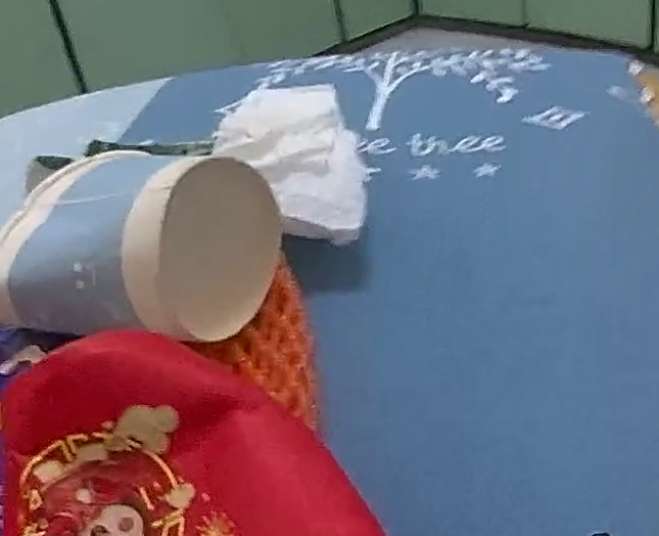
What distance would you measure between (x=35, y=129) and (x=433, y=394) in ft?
1.369

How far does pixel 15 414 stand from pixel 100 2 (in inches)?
63.08

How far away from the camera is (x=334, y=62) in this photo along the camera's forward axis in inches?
16.71

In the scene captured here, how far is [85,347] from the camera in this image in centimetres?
12.0

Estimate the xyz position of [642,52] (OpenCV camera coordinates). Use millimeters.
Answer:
(1009, -740, 1799)

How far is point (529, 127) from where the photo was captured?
308 millimetres

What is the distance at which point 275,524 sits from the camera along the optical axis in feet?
0.344

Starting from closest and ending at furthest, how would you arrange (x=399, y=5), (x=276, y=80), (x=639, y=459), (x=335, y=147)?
(x=639, y=459) → (x=335, y=147) → (x=276, y=80) → (x=399, y=5)

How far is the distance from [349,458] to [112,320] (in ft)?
0.237

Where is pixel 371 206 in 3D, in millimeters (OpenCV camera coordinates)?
(18, -26, 266)

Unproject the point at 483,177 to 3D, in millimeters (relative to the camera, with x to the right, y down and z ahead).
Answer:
(68, -41, 271)

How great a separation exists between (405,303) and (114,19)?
156.4 centimetres

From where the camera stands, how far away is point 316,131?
0.249 m

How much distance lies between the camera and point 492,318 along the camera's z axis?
198 millimetres

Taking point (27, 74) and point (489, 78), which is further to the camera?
point (27, 74)

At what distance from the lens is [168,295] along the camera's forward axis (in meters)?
0.148

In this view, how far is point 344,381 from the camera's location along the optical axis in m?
0.186

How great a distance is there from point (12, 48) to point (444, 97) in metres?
1.358

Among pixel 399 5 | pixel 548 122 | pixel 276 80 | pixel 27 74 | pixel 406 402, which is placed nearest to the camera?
pixel 406 402

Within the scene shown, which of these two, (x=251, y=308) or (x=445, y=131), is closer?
(x=251, y=308)

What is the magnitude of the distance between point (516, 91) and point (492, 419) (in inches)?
9.57

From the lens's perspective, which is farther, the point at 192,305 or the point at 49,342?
the point at 49,342

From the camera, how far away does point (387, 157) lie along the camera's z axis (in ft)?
0.984
